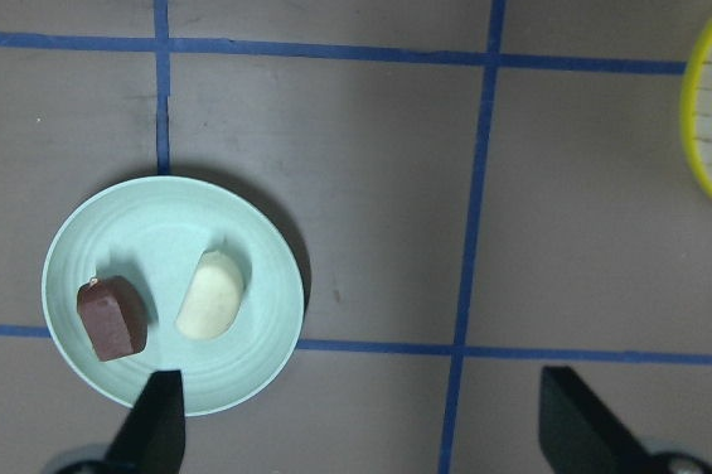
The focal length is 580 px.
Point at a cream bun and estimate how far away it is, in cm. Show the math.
Pixel: (211, 294)
Edge pixels: (198, 339), (230, 256)
Size in pixels = √((230 - 198)² + (339 - 256)²) = 89 px
True size ≈ 6.5 cm
Depth = focal length × true size / size in pixels = 580 × 6.5 / 89 = 42.4 cm
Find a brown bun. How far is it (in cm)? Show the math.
Pixel: (110, 319)
Edge pixels: (99, 280), (130, 354)
Size in pixels = √((130 - 99)² + (354 - 280)²) = 80 px
True size ≈ 6.0 cm
Depth = focal length × true size / size in pixels = 580 × 6.0 / 80 = 43.5 cm
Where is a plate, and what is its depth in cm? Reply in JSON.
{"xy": [158, 227], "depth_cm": 45.2}
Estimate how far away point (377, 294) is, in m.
0.47
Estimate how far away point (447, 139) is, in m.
0.44
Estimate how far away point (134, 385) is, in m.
0.47
